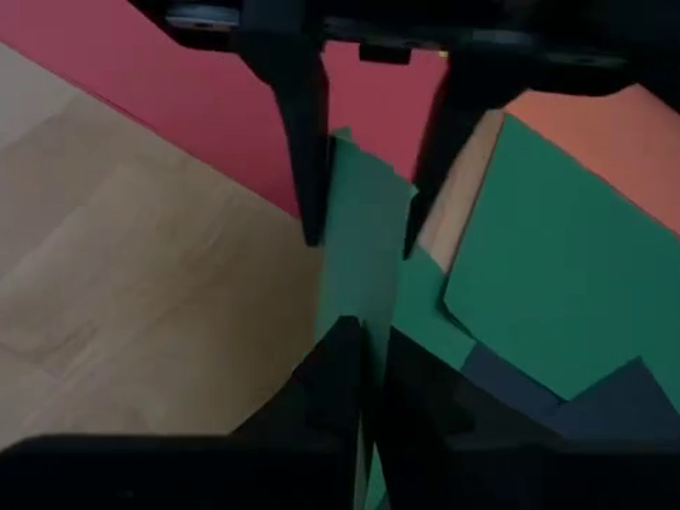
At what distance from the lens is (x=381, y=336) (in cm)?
8.8

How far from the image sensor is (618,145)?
476mm

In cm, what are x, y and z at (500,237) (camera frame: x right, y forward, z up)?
(11.2, 32.8, 1.2)

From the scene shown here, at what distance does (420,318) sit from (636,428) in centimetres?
16.9

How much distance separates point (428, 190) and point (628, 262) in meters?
0.299

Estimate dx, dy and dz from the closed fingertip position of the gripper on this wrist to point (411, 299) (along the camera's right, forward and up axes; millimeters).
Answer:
(37, 161, -6)

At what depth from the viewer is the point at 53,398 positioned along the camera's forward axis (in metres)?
0.173

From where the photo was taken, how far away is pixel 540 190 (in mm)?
376

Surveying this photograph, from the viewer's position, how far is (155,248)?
0.719ft

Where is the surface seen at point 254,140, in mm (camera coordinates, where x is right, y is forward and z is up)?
(-52, 277, 69)

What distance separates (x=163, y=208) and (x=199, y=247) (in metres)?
0.027

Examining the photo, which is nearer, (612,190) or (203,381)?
(203,381)

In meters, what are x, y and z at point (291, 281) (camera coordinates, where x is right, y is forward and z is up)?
(-0.026, 0.244, -0.014)

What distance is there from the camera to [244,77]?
0.978ft

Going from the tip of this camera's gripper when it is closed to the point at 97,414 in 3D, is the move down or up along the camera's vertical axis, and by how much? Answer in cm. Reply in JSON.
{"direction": "down", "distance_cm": 4.3}

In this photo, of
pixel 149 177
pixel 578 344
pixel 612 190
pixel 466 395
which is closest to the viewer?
pixel 466 395

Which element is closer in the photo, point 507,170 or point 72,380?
point 72,380

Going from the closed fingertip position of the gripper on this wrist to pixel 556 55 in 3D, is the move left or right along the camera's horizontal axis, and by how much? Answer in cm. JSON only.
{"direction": "right", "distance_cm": 6.6}

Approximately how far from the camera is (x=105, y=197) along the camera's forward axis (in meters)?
0.220

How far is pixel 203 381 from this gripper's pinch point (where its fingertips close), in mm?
118

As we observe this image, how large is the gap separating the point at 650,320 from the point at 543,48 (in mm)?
298

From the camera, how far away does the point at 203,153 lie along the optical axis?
0.257 meters

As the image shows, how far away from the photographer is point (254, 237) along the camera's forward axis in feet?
0.807

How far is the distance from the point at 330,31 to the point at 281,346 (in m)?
0.141

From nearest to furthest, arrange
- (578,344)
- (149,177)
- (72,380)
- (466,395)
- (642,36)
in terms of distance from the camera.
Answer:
(466,395), (642,36), (72,380), (149,177), (578,344)

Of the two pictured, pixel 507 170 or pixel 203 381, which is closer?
pixel 203 381

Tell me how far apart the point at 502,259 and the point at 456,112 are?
0.181 m
